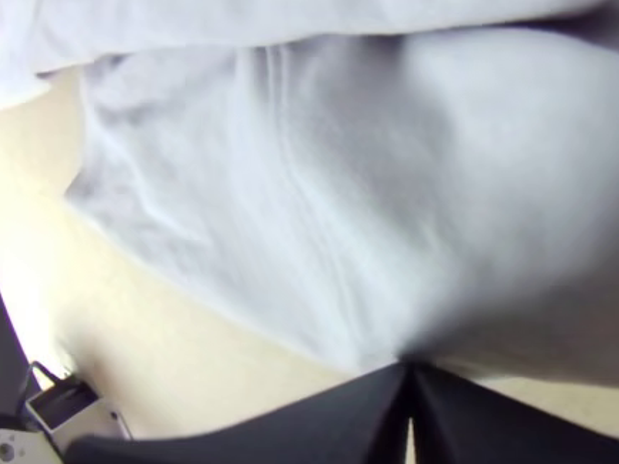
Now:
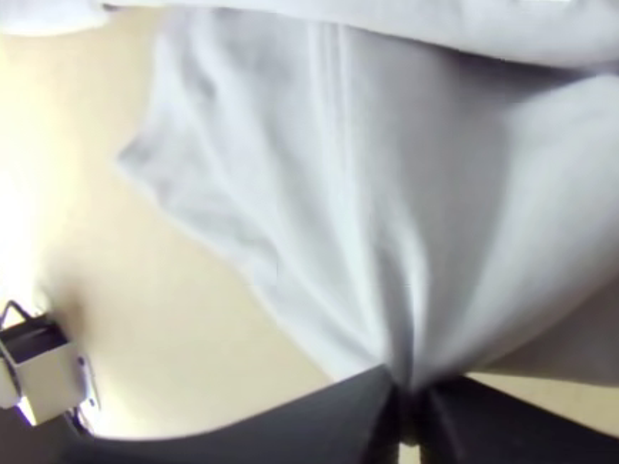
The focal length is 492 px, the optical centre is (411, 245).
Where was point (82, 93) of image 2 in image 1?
[50, 157]
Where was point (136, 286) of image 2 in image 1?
[141, 338]
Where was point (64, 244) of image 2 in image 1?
[72, 304]
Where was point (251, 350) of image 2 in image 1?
[256, 390]
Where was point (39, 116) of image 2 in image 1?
[21, 184]
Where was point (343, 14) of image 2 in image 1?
[247, 34]
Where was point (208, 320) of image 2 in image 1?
[211, 365]
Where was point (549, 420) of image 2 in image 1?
on the gripper
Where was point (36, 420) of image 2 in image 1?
out of view
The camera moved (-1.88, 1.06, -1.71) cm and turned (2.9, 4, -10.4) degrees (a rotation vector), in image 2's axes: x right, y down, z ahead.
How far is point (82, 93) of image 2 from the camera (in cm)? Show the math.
In image 1: (50, 157)
Lens distortion: too large to triangulate
Depth ≈ 22.2 cm
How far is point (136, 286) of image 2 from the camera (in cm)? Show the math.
In image 1: (141, 338)
Lens distortion: too large to triangulate
Depth ≈ 23.2 cm
